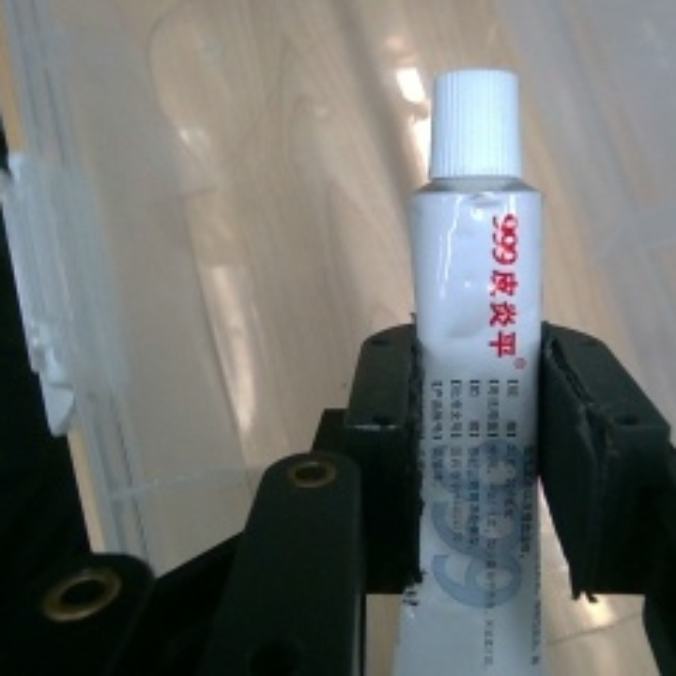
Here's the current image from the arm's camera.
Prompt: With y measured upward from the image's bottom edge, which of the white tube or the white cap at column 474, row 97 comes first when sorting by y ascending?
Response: the white tube

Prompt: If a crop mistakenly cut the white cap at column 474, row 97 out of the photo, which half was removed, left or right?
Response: right

